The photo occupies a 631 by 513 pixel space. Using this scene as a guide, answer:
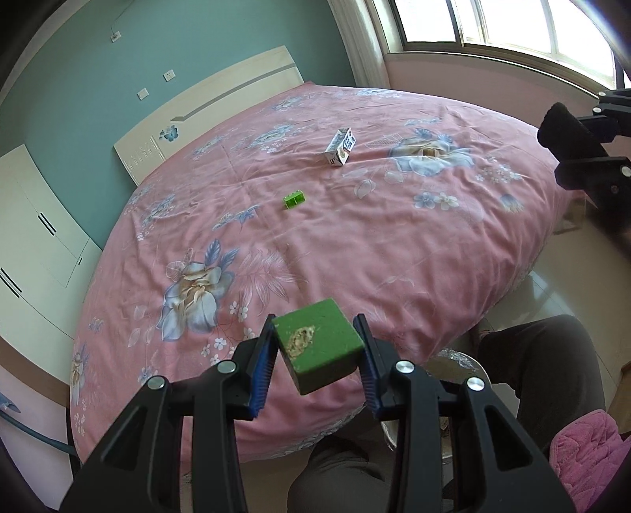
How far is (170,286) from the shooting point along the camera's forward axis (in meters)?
0.48

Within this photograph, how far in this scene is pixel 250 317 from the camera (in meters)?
0.35

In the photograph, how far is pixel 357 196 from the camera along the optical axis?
46.2 cm

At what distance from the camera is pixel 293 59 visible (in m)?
1.63

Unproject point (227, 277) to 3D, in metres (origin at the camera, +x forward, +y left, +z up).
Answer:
(0.428, 0.170, -0.028)

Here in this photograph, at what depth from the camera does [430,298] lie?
0.995 ft

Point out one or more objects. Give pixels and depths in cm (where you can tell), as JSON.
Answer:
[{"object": "small white carton", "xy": [340, 146], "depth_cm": 55.3}, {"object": "small green block", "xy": [294, 200], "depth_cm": 51.1}, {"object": "black cylinder", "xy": [566, 131]}, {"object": "green foam cube", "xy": [318, 349], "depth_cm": 9.0}, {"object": "window", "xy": [492, 28]}, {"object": "pink flowered sheet", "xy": [355, 236], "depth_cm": 39.2}]

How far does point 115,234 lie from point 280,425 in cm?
135.6

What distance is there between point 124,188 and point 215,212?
1987 millimetres

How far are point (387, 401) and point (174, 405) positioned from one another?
72 mm

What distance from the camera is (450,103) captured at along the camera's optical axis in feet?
2.16

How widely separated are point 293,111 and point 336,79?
1.25 meters

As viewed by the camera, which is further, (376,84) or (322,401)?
(376,84)

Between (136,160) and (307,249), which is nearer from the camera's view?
(307,249)

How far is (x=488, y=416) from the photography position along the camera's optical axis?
0.166 ft

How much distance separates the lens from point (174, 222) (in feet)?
2.28

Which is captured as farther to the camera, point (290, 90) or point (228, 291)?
point (290, 90)

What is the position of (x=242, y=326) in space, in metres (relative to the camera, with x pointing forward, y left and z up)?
(0.346, 0.115, -0.098)
